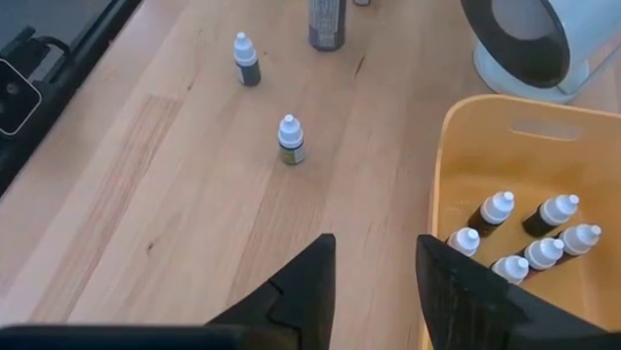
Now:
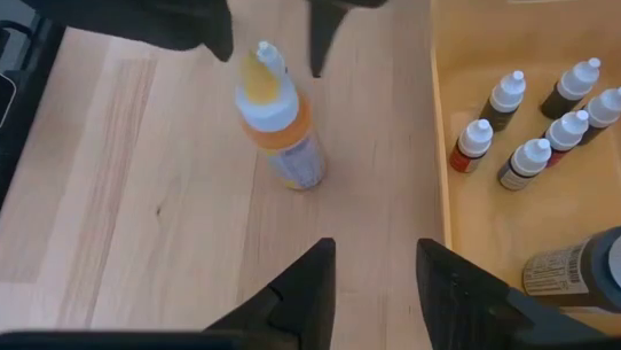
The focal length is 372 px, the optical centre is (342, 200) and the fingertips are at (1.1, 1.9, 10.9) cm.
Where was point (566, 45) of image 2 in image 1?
[554, 175]
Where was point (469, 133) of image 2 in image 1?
[458, 238]
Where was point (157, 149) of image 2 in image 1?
[164, 185]
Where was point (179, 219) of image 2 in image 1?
[169, 259]
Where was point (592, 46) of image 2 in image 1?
[574, 181]
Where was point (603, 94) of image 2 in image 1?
[578, 227]
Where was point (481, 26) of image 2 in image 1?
[484, 144]
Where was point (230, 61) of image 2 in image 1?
[254, 120]
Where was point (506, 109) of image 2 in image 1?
[494, 221]
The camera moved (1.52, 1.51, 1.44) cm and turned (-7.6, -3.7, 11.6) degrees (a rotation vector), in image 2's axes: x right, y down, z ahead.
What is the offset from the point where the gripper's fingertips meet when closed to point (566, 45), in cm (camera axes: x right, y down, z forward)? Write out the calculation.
In image 1: (554, 175)
Lens distortion: small
Corrected for the turn = (554, 175) rotated by (7.6, 3.7, -11.6) degrees = (578, 75)
Parallax in y = 75 - 45 = 30 px
Pixels from centre = 75 - 200 = -125 px
Depth = (focal length · move down - pixels from centre · move ahead) / parallax = (372 · 1.51 - (-125) · 1.44) / 30 = (561.72 - (-180)) / 30 = 741.72 / 30 = 24.7 cm
Right of the camera ≈ 15.0 cm
Down from the camera ≈ -10.4 cm
Offset = (right, down, depth) - fingertips = (15.0, -10.4, 24.7) - (1.1, 1.9, 10.9) = (13.9, -12.3, 13.8) cm
Is that point where the fingertips would close? no
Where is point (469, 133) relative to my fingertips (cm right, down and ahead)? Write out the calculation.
In image 1: (458, 238)
Lens distortion: small
Corrected for the turn = (458, 238) rotated by (7.6, 3.7, -11.6) degrees = (485, 162)
Parallax in y = 162 - 133 = 29 px
Pixels from centre = 162 - 200 = -38 px
Depth = (focal length · move down - pixels from centre · move ahead) / parallax = (372 · 1.51 - (-38) · 1.44) / 29 = (561.72 - (-54.72)) / 29 = 616.44 / 29 = 21.3 cm
Right of the camera = (x - centre x) · depth / focal length = (469 - 342) · 21.3 / 372 = 7.3 cm
Down from the camera = (y - centre y) · depth / focal length = (133 - 200) · 21.3 / 372 = -3.8 cm
Offset = (right, down, depth) - fingertips = (7.3, -3.8, 21.3) - (1.1, 1.9, 10.9) = (6.2, -5.7, 10.4) cm
Is that point where the fingertips would close? no
